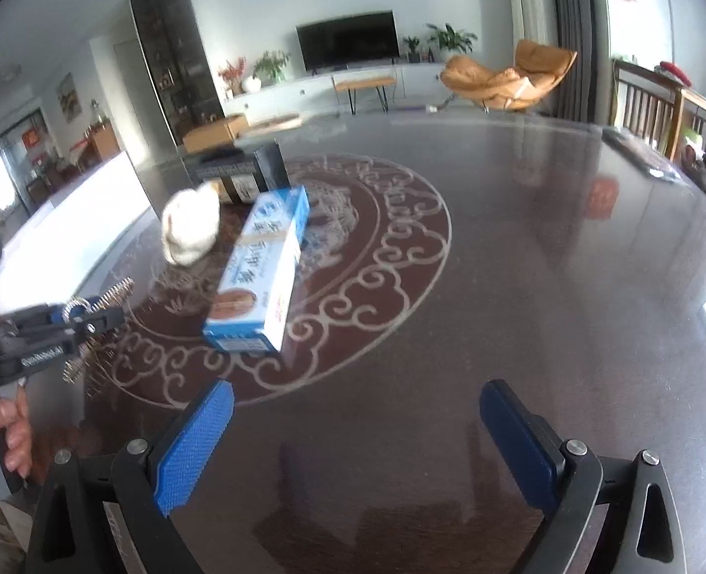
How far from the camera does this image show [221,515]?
4.35 inches

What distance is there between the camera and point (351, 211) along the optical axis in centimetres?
27.9

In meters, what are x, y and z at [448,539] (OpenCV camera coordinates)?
(0.040, 0.105, 0.091)

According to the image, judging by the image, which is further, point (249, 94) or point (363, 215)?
point (249, 94)

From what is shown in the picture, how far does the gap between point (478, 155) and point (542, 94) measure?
71.80 inches

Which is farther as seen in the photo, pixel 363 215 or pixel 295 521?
pixel 363 215

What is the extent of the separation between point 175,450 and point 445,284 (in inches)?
6.96

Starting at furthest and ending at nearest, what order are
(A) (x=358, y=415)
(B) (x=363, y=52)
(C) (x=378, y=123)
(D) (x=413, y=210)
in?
(B) (x=363, y=52) > (C) (x=378, y=123) > (D) (x=413, y=210) > (A) (x=358, y=415)

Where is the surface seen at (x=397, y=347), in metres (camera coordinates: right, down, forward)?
(0.025, 0.034, 0.168)

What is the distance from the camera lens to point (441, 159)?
33.8 cm

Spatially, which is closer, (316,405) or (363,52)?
(316,405)

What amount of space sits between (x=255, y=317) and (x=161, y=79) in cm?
395.9

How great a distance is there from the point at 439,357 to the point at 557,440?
9.6 cm

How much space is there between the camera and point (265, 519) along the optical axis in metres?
0.109

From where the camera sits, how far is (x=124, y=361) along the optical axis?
0.195 meters

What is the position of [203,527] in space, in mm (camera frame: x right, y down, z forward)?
(-76, 121, 105)

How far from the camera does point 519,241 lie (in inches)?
8.37

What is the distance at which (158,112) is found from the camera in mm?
2988

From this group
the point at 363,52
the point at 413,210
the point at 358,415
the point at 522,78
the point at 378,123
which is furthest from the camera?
the point at 363,52

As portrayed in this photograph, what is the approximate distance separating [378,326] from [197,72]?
3621 mm

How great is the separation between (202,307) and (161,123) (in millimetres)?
4378

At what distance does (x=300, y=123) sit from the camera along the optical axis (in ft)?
7.993

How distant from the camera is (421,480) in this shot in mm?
114
